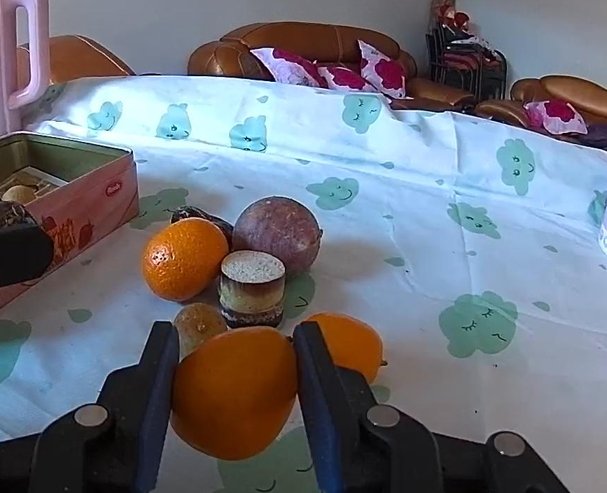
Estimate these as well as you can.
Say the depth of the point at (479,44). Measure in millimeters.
The z-distance from the camera to the point at (479,44) is 3368 millimetres.

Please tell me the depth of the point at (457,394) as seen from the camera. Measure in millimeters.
The estimated depth of the point at (457,394) from the camera is 184 millimetres.

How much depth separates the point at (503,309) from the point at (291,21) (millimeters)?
The point at (291,21) is farther from the camera than the point at (503,309) by 2605 millimetres.

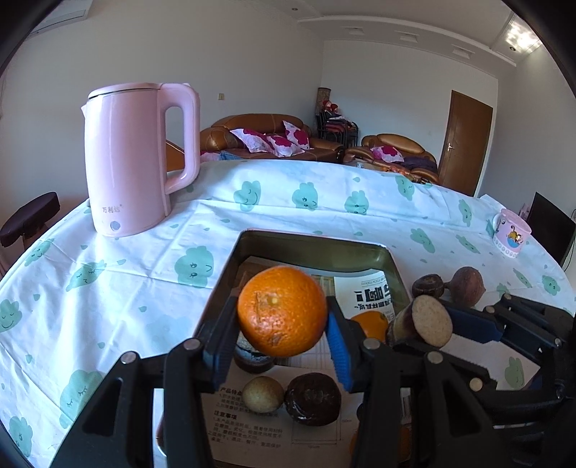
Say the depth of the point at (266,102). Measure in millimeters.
The z-distance from the camera to the point at (266,102) is 2724 millimetres.

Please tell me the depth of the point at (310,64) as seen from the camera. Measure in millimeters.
The estimated depth of the point at (310,64) from the camera is 3068 millimetres.

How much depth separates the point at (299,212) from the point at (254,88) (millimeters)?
The point at (254,88) is farther from the camera than the point at (299,212) by 2089 millimetres.

